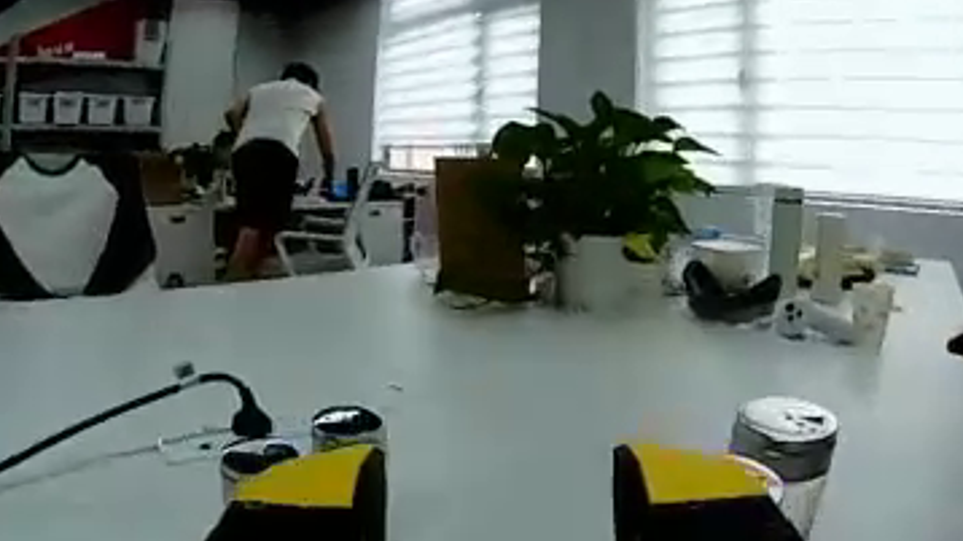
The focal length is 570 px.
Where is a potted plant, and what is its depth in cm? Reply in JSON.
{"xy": [598, 213], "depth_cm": 93.2}
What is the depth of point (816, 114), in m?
2.108
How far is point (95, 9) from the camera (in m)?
3.808
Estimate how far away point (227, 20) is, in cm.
468.7
